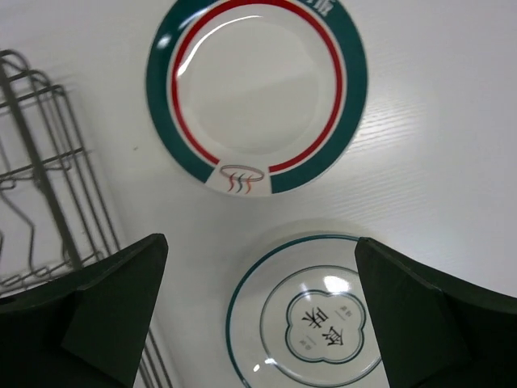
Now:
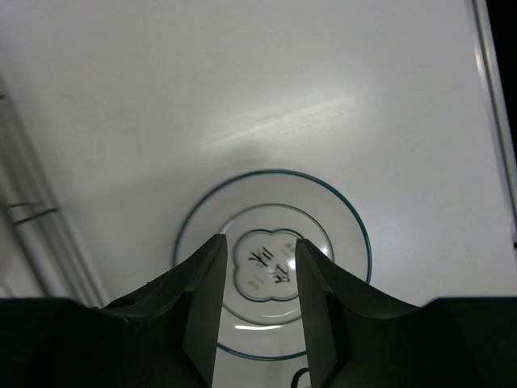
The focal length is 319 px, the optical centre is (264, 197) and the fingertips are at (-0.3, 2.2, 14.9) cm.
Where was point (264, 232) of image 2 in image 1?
[319, 293]
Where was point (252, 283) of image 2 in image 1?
[304, 342]
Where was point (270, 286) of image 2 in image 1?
[322, 347]
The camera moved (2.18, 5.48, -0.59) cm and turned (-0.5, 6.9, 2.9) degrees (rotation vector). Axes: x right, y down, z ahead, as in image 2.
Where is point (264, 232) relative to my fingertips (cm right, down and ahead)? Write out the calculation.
Same point in image 1: (319, 293)
Lens distortion: small
Corrected for the turn = (319, 293) rotated by (0.5, -6.9, -2.9) degrees = (285, 287)
Shift in y = 287 - 232 = 55 px
Pixels from centre = 287 - 197 = 90 px
Depth = (focal length * move down - pixels from centre * move ahead) / shift = (319 * 5.48 - 90 * (-0.59)) / 55 = (1748.12 - (-53.1)) / 55 = 1801.22 / 55 = 32.7 cm
Right of the camera = (x - centre x) * depth / focal length = (264 - 264) * 32.7 / 319 = 0.0 cm
Down from the camera = (y - centre y) * depth / focal length = (232 - 197) * 32.7 / 319 = 3.6 cm
From the fingertips = (right, down, depth) - fingertips = (0.0, 3.6, 32.7) - (-0.3, 2.2, 14.9) = (0.3, 1.4, 17.8) cm
Would the fingertips close on that exact spot? no
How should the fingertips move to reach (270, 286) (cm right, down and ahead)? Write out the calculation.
Same point in image 1: (322, 347)
Lens distortion: small
Corrected for the turn = (322, 347) rotated by (0.5, -6.9, -2.9) degrees = (290, 339)
Shift in y = 339 - 286 = 53 px
Pixels from centre = 339 - 197 = 142 px
Depth = (focal length * move down - pixels from centre * move ahead) / shift = (319 * 5.48 - 142 * (-0.59)) / 53 = (1748.12 - (-83.78)) / 53 = 1831.9 / 53 = 34.6 cm
Right of the camera = (x - centre x) * depth / focal length = (270 - 264) * 34.6 / 319 = 0.7 cm
Down from the camera = (y - centre y) * depth / focal length = (286 - 197) * 34.6 / 319 = 9.7 cm
From the fingertips = (right, down, depth) - fingertips = (0.7, 9.7, 34.6) - (-0.3, 2.2, 14.9) = (1.0, 7.5, 19.7) cm
Would the fingertips close on that exact spot? no
